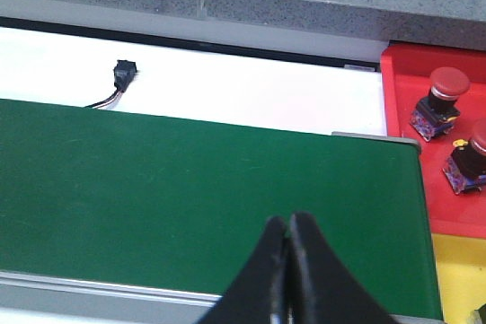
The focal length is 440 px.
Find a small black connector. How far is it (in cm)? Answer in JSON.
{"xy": [124, 71], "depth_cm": 50.6}
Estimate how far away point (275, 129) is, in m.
0.387
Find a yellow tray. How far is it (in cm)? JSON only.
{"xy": [476, 268], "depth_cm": 38.4}
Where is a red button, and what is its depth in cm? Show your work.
Pixel: (450, 81)
Edges: (430, 76), (469, 86)
Size in pixels = √((469 - 430)² + (86 - 76)²) = 40 px
True size ≈ 3.8 cm
Depth = focal length × true size / size in pixels = 440 × 3.8 / 40 = 41.8 cm
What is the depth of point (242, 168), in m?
0.358
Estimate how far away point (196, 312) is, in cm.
30.8
